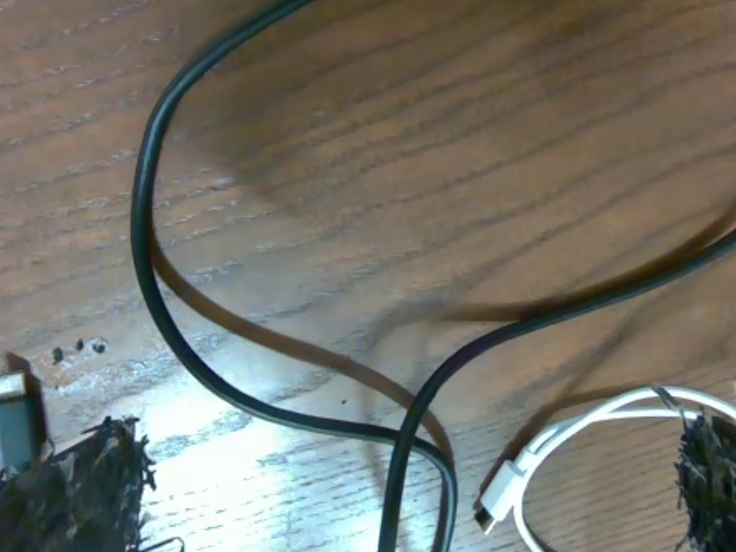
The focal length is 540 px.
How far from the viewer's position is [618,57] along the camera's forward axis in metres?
0.149

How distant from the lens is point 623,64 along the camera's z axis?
149mm

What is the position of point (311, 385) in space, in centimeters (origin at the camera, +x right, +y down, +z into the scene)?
(-1.7, 3.4, 17.0)

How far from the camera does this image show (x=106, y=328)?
163mm

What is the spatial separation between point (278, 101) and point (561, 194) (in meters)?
0.086

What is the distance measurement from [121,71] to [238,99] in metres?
0.031

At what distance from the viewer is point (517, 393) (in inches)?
6.85

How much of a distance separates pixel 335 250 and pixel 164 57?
6.8cm

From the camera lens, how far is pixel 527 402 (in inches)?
6.88

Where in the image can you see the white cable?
(604, 412)

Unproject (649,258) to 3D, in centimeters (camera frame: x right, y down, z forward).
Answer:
(8.8, -0.6, 16.4)

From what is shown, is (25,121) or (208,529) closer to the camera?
(25,121)

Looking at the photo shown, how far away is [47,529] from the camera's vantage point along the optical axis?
2.95 inches

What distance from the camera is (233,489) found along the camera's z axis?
17.8 centimetres

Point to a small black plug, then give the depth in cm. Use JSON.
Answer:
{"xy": [12, 417], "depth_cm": 16.6}

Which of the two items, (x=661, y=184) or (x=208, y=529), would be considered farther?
(x=208, y=529)

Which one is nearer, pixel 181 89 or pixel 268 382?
pixel 181 89

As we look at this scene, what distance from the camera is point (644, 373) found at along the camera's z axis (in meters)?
0.174
